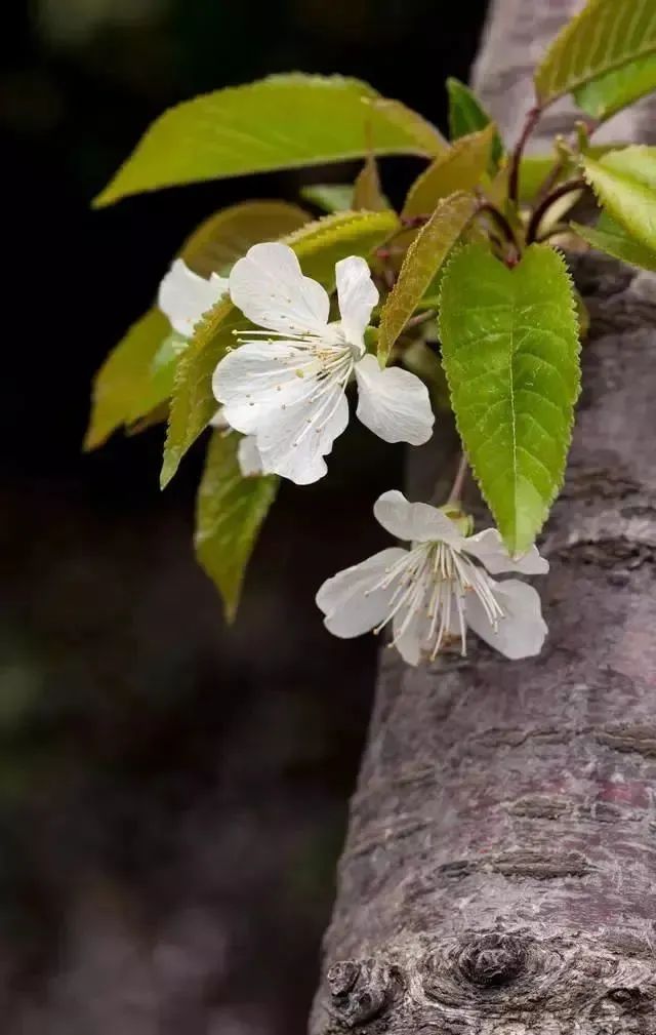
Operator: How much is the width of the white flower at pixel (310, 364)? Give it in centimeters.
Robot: Probably around 2.7 centimeters.
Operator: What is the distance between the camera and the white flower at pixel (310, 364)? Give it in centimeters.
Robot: I'd estimate 22.2 centimeters.
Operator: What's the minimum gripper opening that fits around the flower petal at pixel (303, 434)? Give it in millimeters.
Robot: 10 millimeters or so.
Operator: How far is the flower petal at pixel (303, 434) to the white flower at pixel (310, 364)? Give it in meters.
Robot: Estimated: 0.011 meters.
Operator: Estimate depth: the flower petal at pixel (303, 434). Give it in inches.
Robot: Around 8.5 inches.
